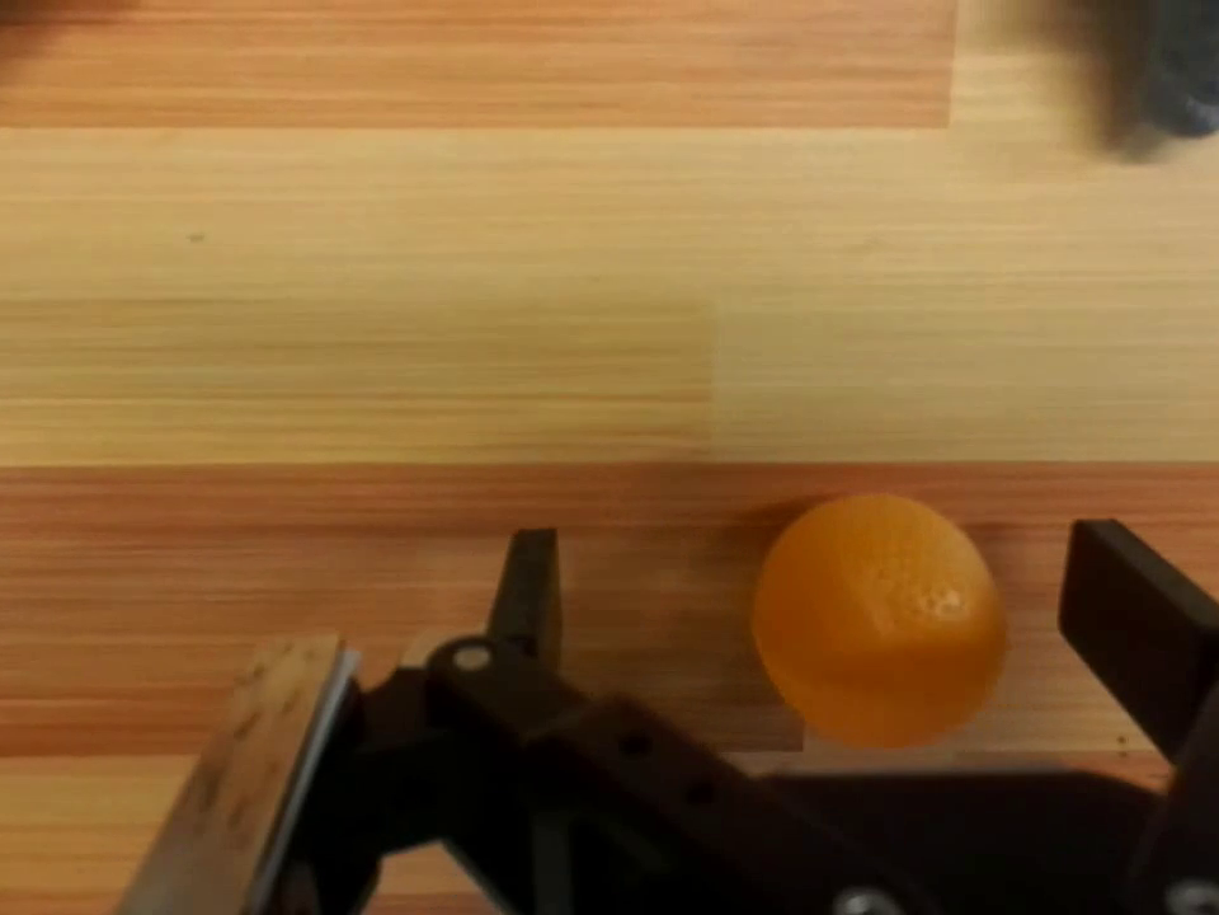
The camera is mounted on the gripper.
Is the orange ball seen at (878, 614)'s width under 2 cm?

no

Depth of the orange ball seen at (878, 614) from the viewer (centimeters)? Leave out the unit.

15.3

